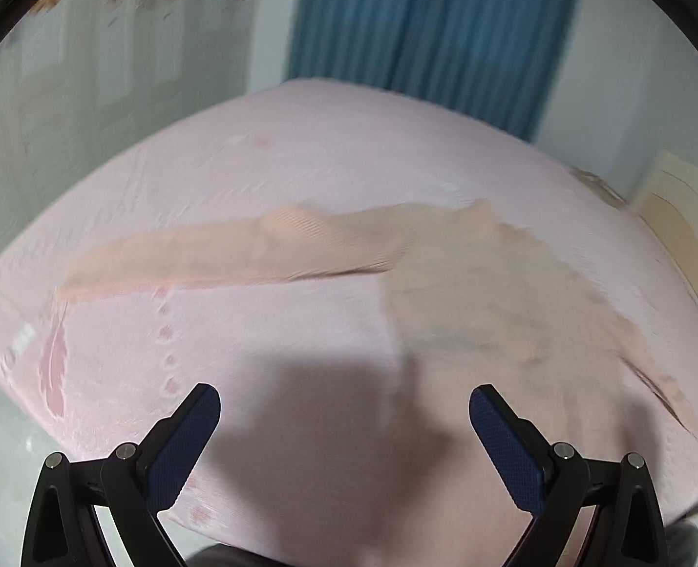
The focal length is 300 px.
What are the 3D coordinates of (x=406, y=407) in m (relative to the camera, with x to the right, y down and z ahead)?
(0.044, 0.095, 0.214)

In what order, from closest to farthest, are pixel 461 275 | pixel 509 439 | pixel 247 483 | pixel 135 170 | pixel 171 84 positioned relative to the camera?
1. pixel 509 439
2. pixel 247 483
3. pixel 461 275
4. pixel 135 170
5. pixel 171 84

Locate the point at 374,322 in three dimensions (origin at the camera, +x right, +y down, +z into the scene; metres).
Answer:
(0.024, 0.036, 0.272)

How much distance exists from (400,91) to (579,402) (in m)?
2.09

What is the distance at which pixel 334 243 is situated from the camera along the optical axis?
34.1 centimetres

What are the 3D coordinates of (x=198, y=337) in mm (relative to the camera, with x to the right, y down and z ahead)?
(-126, 44, 225)

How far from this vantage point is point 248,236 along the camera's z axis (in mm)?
327

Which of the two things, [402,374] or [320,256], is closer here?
[402,374]

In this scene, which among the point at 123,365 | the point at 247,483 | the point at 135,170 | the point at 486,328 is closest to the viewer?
the point at 247,483

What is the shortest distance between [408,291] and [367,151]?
398 millimetres

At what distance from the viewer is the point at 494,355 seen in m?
0.26

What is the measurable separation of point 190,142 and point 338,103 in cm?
57.7

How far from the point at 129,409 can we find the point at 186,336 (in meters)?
0.08

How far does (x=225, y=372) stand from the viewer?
0.21m

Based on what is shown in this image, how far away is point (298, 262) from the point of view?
1.014 feet

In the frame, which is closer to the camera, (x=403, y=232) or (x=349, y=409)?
(x=349, y=409)

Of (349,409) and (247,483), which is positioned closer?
(247,483)

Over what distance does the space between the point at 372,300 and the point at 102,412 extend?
26.4 centimetres

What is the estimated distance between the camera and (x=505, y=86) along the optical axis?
1531 mm

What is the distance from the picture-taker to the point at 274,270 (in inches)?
11.64

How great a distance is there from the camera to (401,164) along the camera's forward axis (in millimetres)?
562

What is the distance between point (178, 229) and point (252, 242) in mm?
100

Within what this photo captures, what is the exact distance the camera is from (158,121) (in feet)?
3.99
